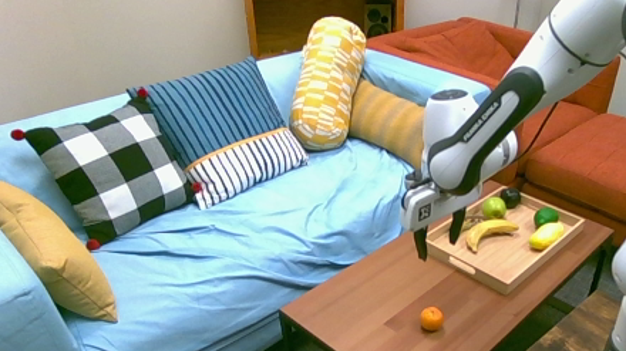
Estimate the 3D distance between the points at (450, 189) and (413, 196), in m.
0.136
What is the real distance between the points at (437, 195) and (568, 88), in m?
0.352
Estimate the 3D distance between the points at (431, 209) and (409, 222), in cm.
5.6
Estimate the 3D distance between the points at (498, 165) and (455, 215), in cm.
23.1
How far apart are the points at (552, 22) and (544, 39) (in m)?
0.025
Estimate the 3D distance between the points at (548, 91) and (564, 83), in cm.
2.4
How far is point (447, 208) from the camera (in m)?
1.124
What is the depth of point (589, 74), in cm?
78.6
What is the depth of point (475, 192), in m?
1.163
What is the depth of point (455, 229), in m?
1.195
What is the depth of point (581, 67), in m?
0.772
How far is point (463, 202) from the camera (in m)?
1.149
